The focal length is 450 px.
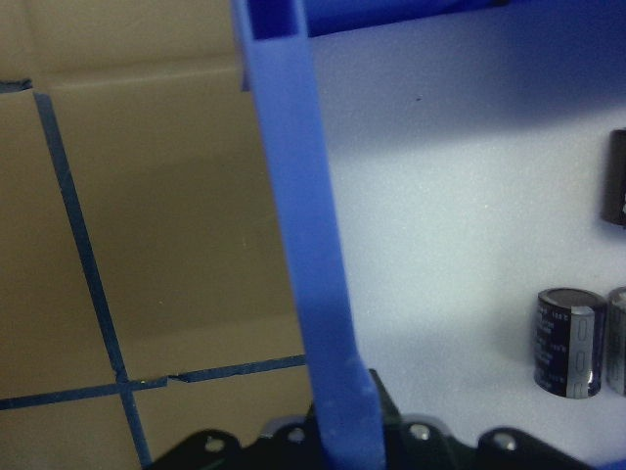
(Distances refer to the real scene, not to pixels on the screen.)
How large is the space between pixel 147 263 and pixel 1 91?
147 millimetres

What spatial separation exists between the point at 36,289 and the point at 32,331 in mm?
36

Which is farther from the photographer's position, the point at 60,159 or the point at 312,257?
the point at 60,159

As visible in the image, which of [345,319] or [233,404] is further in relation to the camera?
[233,404]

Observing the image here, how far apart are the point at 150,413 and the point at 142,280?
11.9 cm

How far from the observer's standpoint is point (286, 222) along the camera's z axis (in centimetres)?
9.4

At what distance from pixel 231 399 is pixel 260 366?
0.127 ft

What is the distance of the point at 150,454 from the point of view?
0.387 metres

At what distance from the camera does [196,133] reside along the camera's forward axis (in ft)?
1.035

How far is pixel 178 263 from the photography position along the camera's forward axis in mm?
341

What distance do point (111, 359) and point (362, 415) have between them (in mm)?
312

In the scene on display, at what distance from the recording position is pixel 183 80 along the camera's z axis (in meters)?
0.305

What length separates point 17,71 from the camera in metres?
0.293

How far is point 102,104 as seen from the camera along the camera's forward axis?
0.304m

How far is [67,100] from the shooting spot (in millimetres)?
301

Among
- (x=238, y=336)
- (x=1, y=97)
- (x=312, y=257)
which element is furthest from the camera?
(x=238, y=336)

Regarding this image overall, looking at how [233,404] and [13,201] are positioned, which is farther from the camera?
[233,404]

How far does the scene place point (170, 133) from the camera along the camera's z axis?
1.029 ft

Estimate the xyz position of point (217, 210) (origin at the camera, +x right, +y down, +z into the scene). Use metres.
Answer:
(-0.073, -0.018, 0.332)

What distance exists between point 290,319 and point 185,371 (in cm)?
9.5

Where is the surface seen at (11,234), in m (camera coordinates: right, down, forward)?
(-0.218, 0.000, 0.322)

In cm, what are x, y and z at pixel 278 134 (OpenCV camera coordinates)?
(-0.8, -2.0, 8.9)

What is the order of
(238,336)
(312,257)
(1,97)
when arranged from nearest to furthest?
(312,257) → (1,97) → (238,336)
